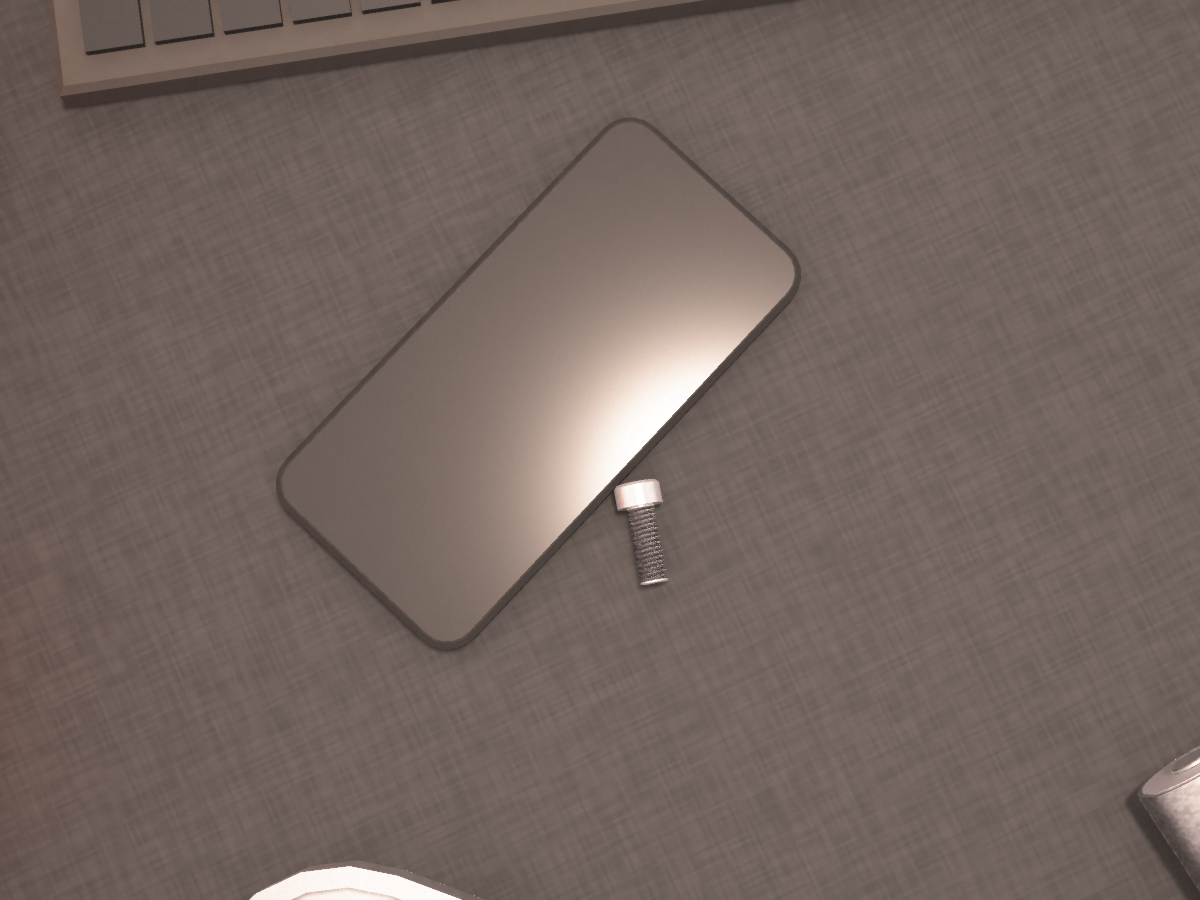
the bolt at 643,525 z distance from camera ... 0.49 m.
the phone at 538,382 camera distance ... 0.49 m.
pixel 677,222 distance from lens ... 0.50 m.
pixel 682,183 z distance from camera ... 0.50 m.
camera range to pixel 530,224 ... 0.50 m.
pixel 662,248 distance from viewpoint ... 0.50 m.
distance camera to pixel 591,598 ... 0.49 m.
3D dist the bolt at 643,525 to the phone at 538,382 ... 0.05 m.
